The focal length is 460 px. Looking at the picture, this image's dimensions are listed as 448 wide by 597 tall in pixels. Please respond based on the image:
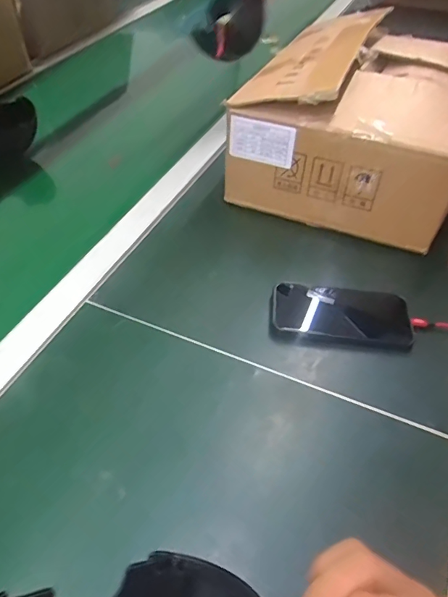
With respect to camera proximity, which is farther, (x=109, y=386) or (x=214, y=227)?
(x=214, y=227)

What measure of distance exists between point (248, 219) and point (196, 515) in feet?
1.291

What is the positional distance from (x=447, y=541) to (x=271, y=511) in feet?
0.410

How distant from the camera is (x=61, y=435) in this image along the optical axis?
387mm

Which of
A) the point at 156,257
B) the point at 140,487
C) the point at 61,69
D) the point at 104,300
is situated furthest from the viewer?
the point at 61,69

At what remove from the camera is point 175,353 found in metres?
0.461

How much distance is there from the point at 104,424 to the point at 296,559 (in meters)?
0.191

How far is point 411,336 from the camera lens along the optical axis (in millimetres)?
487

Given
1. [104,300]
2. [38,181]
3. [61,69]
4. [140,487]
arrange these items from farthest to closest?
1. [61,69]
2. [38,181]
3. [104,300]
4. [140,487]

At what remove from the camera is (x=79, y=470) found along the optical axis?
0.369m

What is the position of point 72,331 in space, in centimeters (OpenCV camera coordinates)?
(-15.5, 3.4, 46.7)

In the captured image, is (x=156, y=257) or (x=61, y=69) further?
(x=61, y=69)

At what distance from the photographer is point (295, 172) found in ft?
1.888

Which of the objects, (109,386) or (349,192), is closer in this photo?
(109,386)

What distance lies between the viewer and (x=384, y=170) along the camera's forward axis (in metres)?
0.530

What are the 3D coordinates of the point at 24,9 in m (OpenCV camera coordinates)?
(-0.394, -0.569, 0.941)

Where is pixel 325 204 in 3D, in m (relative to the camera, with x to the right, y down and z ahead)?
(0.126, -0.116, 0.585)

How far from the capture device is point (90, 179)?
0.849 meters

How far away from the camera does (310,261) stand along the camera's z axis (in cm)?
61.2

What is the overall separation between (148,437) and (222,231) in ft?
1.003

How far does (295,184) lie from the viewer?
0.585 meters

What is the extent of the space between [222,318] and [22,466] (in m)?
0.240

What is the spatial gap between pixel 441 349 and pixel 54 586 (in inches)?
16.21
